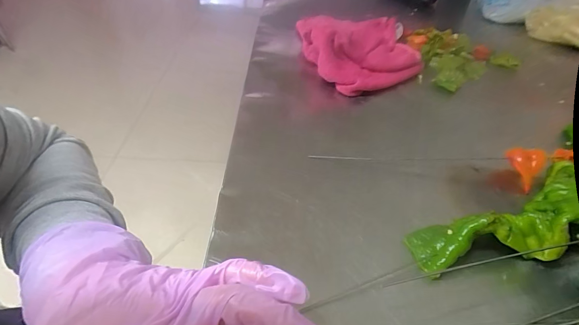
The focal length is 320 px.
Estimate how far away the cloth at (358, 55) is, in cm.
41.2
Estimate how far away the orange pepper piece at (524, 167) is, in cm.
29.0
